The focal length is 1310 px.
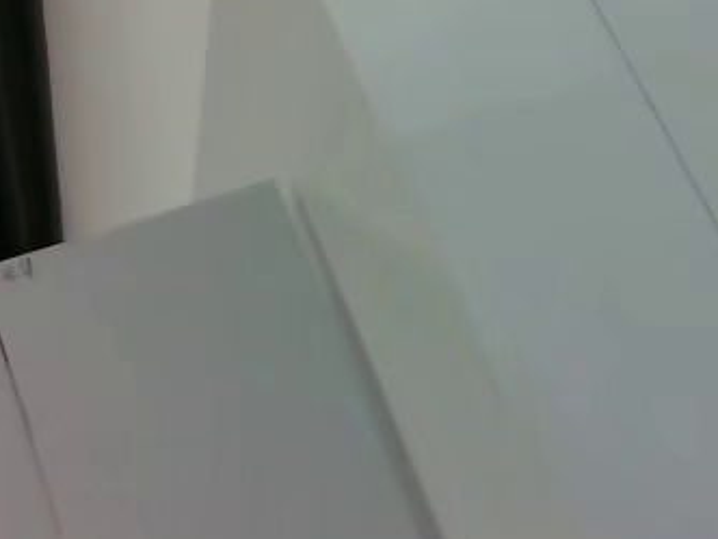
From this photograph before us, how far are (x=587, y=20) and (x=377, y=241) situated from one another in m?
0.629

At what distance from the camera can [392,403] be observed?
1.544 m

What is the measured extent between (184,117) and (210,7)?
1.157 ft

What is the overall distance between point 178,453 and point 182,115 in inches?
28.82

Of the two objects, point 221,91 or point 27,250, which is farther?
point 27,250

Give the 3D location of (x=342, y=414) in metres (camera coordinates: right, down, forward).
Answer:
(-0.019, 0.173, 1.581)

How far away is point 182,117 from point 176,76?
68 millimetres

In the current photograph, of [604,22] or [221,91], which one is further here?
[221,91]

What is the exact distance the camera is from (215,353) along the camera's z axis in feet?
5.270

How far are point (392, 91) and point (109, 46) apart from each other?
1.509 metres

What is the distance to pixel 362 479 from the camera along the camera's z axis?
1550mm

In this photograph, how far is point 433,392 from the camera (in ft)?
4.516

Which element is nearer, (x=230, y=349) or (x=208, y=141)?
(x=230, y=349)

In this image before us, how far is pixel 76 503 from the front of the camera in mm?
1530

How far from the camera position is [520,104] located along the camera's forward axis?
93.3 centimetres

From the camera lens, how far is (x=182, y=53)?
2.007m

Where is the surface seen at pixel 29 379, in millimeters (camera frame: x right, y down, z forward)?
(-380, 127, 1587)

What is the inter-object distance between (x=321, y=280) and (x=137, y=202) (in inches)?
45.56

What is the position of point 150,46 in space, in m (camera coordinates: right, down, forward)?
(-0.343, -0.370, 2.212)

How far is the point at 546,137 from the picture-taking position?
0.911 m

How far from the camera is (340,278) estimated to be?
1594mm

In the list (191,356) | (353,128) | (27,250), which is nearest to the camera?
(353,128)

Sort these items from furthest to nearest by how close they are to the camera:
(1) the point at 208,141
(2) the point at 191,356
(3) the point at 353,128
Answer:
1. (1) the point at 208,141
2. (2) the point at 191,356
3. (3) the point at 353,128
